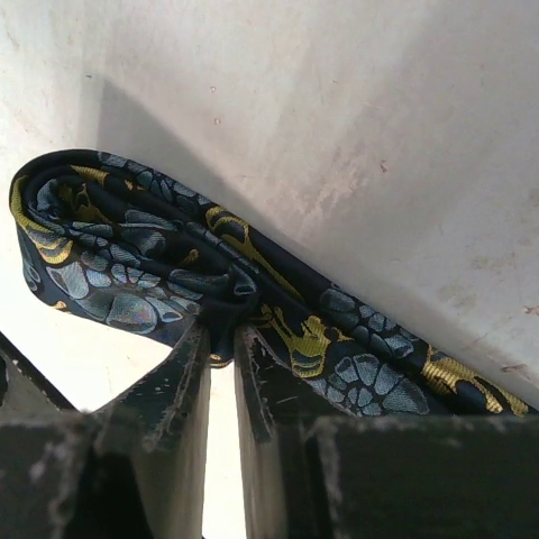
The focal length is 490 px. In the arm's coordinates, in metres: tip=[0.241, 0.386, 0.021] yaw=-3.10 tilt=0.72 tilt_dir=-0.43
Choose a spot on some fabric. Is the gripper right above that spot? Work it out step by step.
Fabric: at (147, 261)
Spot straight below the gripper: (245, 307)
Offset right in the image ≈ -0.015 m
Offset up in the image ≈ 0.026 m
Image right, in the arm's axes = (cos(yaw), sin(yaw)) = (cos(-3.10), sin(-3.10)) = (-0.999, -0.042)
Image up, in the arm's axes = (-sin(yaw), cos(yaw)) = (0.042, -0.999)
Move = offset right × image right + offset up × image up = -0.015 × (-0.999, -0.042) + 0.026 × (0.042, -0.999) = (0.016, -0.025) m
New position = tip + move = (0.241, 0.386) + (0.016, -0.025) = (0.257, 0.361) m
Length of the move = √(0.016² + (-0.025)²) = 0.030 m
Lined up (within 0.02 m)? 0.030 ≥ 0.02, so no
